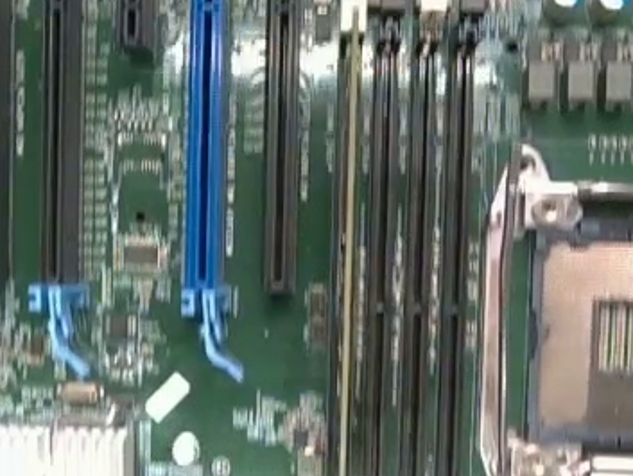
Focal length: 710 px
Prompt: What distance is the spot at <192, 60> from the camera at, in inches? No need to be exact.
Response: Roughly 8 in from the viewpoint.

Prompt: From where this photo was taken, how far away is the spot at <165, 29>, in inches? No need to be exact.
Response: The depth is 8 in.

Prompt: In this picture, how far from the camera is the spot at <551, 202>, in inches? No need to be exact.
Response: Maybe 8 in.

Prompt: How far off is the spot at <246, 275> from whoever took this picture, in inches? No need to be exact.
Response: It's about 8 in away.

Prompt: the depth at the spot at <467, 36>, in inches? No need to be exact.
Response: 8 in or so.

Prompt: dist the spot at <248, 106> to the spot at <246, 275>, in inches? No need to be exact.
Response: About 2 in.

Prompt: Q: distance between the spot at <192, 60> and the spot at <467, 36>, in inches? No need to be exact.
Response: Close to 3 in.

Prompt: Can you tell how far the spot at <262, 110> is from the camera, in inches? No need to be exact.
Response: It's 8 in away.

